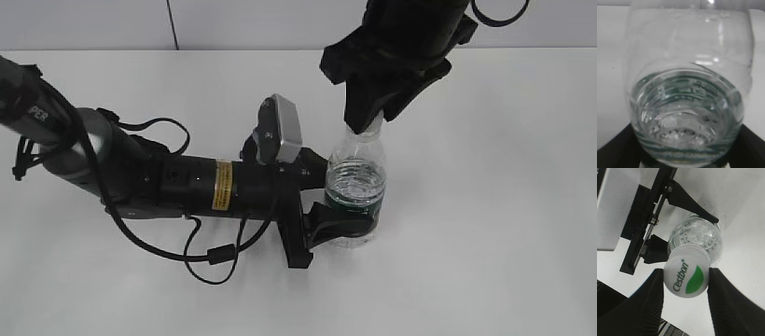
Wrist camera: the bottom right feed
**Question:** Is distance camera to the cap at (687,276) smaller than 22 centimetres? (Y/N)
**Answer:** Y

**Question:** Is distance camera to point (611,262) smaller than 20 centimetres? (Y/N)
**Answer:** N

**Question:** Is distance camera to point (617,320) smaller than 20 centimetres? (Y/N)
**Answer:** Y

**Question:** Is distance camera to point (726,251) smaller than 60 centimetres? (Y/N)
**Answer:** Y

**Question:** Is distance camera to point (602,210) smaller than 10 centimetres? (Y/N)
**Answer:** N

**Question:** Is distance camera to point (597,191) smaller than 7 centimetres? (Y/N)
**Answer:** N

